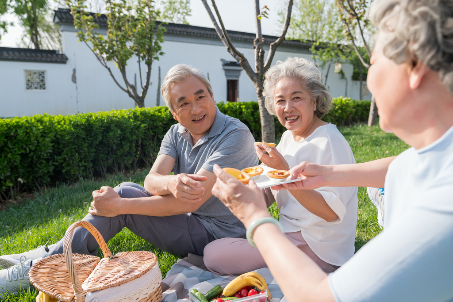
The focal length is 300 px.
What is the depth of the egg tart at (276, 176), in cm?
201.4
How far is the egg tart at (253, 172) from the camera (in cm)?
230.8
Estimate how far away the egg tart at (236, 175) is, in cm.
186.5
